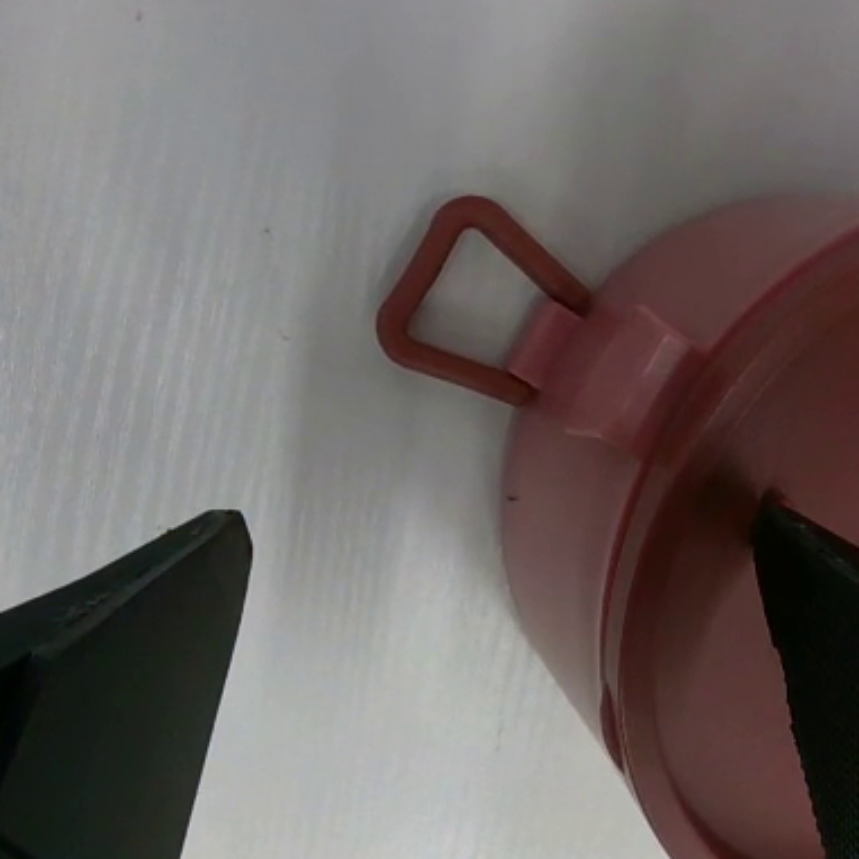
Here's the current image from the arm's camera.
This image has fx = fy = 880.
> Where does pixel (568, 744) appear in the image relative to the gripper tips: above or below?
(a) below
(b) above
(a) below
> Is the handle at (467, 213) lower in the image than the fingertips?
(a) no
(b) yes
(a) no
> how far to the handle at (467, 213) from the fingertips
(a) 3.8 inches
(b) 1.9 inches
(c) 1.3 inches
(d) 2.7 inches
(d) 2.7 inches
